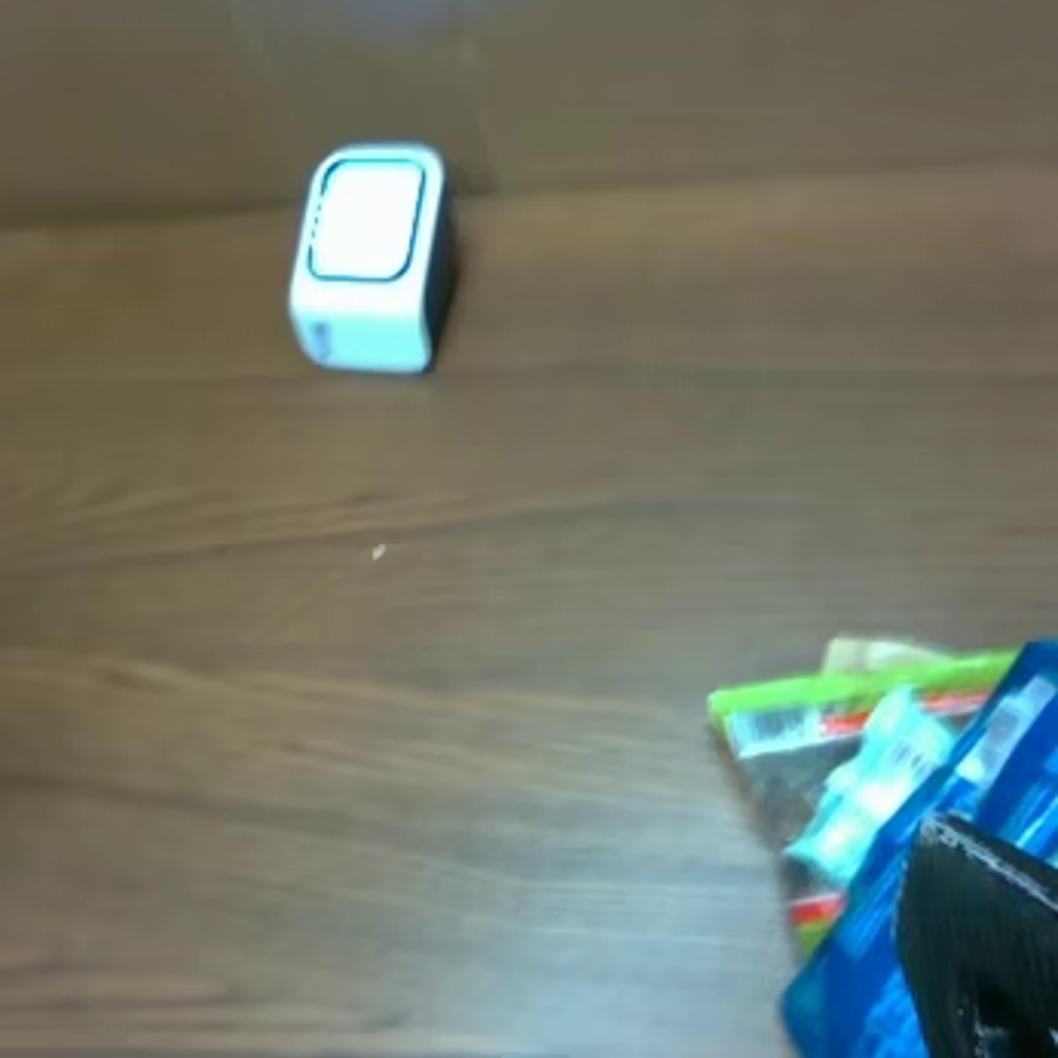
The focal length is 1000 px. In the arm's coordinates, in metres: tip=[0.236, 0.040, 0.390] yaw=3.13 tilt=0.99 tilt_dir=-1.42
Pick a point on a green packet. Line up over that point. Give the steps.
Green packet: at (793, 720)
Spot straight below the gripper: (625, 1045)
Error right in the image ≈ 0.089 m
Error up in the image ≈ 0.128 m
Image right, in the arm's axes = (cos(yaw), sin(yaw)) = (cos(3.13), sin(3.13)) = (-1.000, 0.012)
Image up, in the arm's axes = (-sin(yaw), cos(yaw)) = (-0.012, -1.000)
Move = error right · image right + error up · image up = 0.089 · (-1.000, 0.012) + 0.128 · (-0.012, -1.000) = (-0.091, -0.127) m
Goal = tip + move = (0.236, 0.040) + (-0.091, -0.127) = (0.145, -0.087) m
Distance to move = √((-0.091)² + (-0.127)²) = 0.156 m
Lined up before the move (within 0.02 m)? 0.156 ≥ 0.02, so no
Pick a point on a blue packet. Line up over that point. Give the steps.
Blue packet: at (1050, 747)
Spot straight below the gripper: (625, 1045)
Error right in the image ≈ 0.167 m
Error up in the image ≈ 0.092 m
Image right, in the arm's axes = (cos(yaw), sin(yaw)) = (cos(3.13), sin(3.13)) = (-1.000, 0.012)
Image up, in the arm's axes = (-sin(yaw), cos(yaw)) = (-0.012, -1.000)
Move = error right · image right + error up · image up = 0.167 · (-1.000, 0.012) + 0.092 · (-0.012, -1.000) = (-0.168, -0.090) m
Goal = tip + move = (0.236, 0.040) + (-0.168, -0.090) = (0.068, -0.050) m
Distance to move = √((-0.168)² + (-0.090)²) = 0.191 m
Lined up before the move (within 0.02 m)? 0.191 ≥ 0.02, so no
